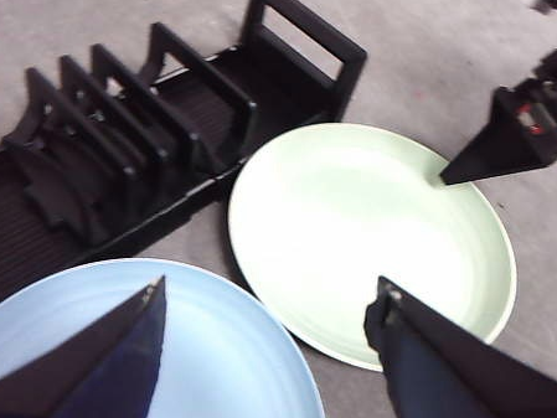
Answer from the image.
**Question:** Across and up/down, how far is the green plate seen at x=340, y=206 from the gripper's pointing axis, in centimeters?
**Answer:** right by 5.2 centimeters and down by 9.3 centimeters

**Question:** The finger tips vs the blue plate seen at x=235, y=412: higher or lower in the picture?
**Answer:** higher

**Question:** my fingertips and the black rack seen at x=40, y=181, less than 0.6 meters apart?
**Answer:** yep

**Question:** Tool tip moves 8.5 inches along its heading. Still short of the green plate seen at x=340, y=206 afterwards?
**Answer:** yep

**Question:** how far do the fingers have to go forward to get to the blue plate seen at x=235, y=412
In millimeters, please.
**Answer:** about 135 millimeters

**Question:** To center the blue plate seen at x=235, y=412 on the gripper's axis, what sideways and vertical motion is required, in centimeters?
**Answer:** left by 2.0 centimeters and down by 15.8 centimeters

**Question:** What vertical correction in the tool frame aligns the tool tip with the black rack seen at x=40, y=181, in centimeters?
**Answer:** down by 5.6 centimeters

